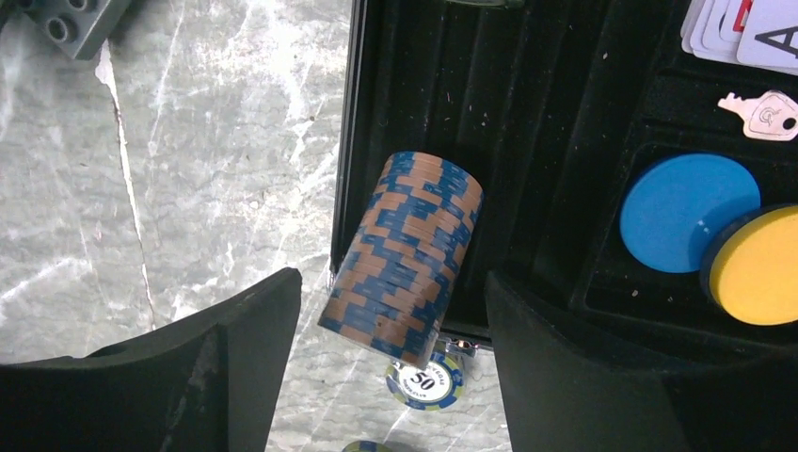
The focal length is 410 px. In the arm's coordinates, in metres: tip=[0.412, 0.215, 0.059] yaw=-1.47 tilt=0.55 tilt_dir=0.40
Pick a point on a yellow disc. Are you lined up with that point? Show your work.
Yellow disc: pixel (755, 264)
Spot straight below the gripper: (390, 275)
Offset right in the image ~ 0.133 m
Offset up in the image ~ 0.002 m
Image right, in the arm's axes = (cos(yaw), sin(yaw)) = (cos(-1.47), sin(-1.47)) = (0.101, -0.995)
Image up, in the arm's axes = (-sin(yaw), cos(yaw)) = (0.995, 0.101)
Move = offset right * image right + offset up * image up = 0.133 * (0.101, -0.995) + 0.002 * (0.995, 0.101) = (0.015, -0.132) m
Goal = tip + move = (0.412, 0.215) + (0.015, -0.132) = (0.427, 0.083) m
Length of the move = sqrt(0.015**2 + (-0.132)**2) = 0.133 m
Lined up (within 0.02 m)? 0.133 >= 0.02, so no
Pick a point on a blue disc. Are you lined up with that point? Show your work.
Blue disc: pixel (696, 190)
Spot straight below the gripper: (390, 275)
Offset right in the image ~ 0.111 m
Offset up in the image ~ 0.027 m
Image right, in the arm's axes = (cos(yaw), sin(yaw)) = (cos(-1.47), sin(-1.47)) = (0.101, -0.995)
Image up, in the arm's axes = (-sin(yaw), cos(yaw)) = (0.995, 0.101)
Move = offset right * image right + offset up * image up = 0.111 * (0.101, -0.995) + 0.027 * (0.995, 0.101) = (0.038, -0.108) m
Goal = tip + move = (0.412, 0.215) + (0.038, -0.108) = (0.450, 0.107) m
Length of the move = sqrt(0.038**2 + (-0.108)**2) = 0.114 m
Lined up (within 0.02 m)? 0.114 >= 0.02, so no
